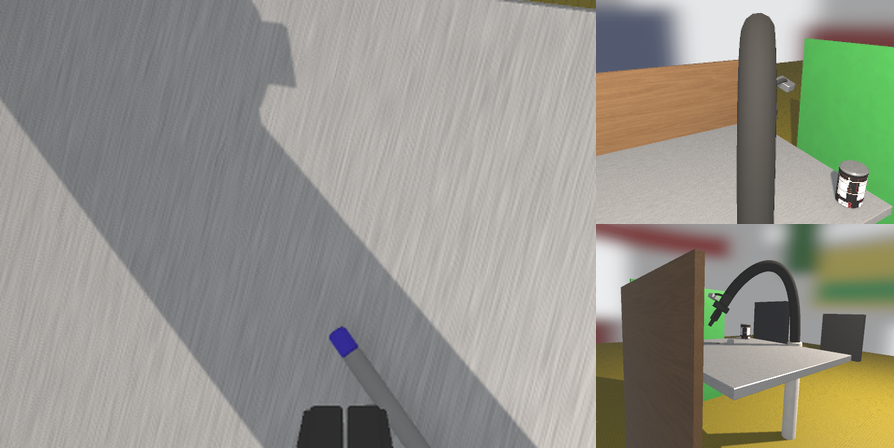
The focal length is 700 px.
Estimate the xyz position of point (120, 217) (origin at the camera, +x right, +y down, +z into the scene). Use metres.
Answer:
(-0.080, -0.003, 0.322)

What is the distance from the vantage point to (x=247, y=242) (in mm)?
295

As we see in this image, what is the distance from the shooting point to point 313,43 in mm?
293

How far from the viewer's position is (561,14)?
0.835ft

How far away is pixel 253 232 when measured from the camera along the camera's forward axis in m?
0.295

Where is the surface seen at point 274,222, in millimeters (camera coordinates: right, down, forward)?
(-10, 0, 291)

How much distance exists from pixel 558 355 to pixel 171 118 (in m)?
0.191

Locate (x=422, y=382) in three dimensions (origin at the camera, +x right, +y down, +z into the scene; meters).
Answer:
(0.047, 0.060, 0.260)

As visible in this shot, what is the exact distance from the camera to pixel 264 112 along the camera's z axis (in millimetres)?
299

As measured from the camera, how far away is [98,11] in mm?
339

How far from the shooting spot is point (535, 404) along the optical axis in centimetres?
24.4

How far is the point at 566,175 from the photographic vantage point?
0.813 ft

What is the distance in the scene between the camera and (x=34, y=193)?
34.3 cm
